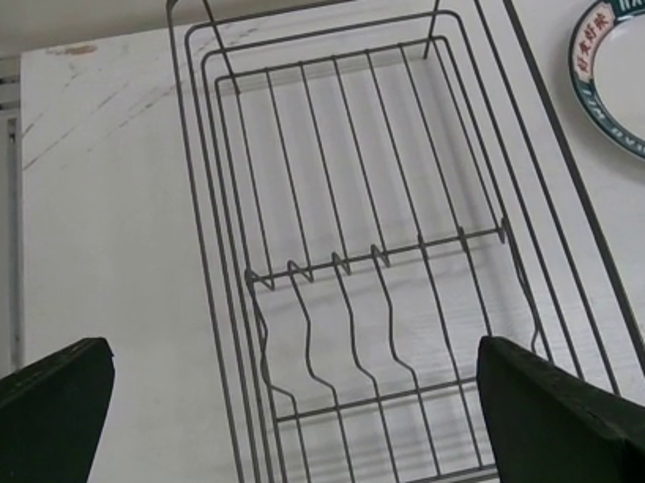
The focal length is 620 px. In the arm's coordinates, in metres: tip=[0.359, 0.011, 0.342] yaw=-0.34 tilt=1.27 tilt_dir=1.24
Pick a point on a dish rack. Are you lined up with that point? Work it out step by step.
Dish rack: at (395, 212)
Where the gripper would land if it went straight down: (322, 470)
Offset right in the picture: about 0.062 m
Offset up in the picture: about 0.205 m
Picture right, in the arm's axes = (cos(yaw), sin(yaw)) = (cos(-0.34), sin(-0.34)) = (0.943, -0.333)
Picture up, in the arm's axes = (-sin(yaw), cos(yaw)) = (0.333, 0.943)
Move = offset right * picture right + offset up * picture up = 0.062 * (0.943, -0.333) + 0.205 * (0.333, 0.943) = (0.127, 0.173) m
Goal = tip + move = (0.359, 0.011) + (0.127, 0.173) = (0.486, 0.184) m
Distance to move = sqrt(0.127^2 + 0.173^2) = 0.215 m
Lined up (within 0.02 m)? 0.215 >= 0.02, so no
